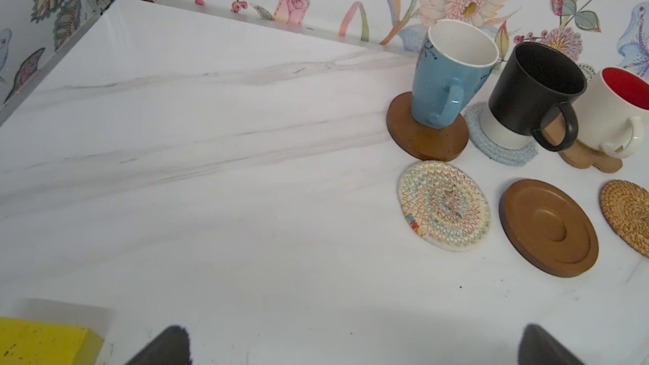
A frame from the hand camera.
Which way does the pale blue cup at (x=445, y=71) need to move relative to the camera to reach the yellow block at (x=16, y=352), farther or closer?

closer

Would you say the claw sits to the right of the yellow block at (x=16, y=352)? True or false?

true

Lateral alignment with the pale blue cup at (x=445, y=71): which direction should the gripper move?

right

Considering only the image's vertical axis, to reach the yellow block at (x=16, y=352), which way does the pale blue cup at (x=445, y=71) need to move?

down

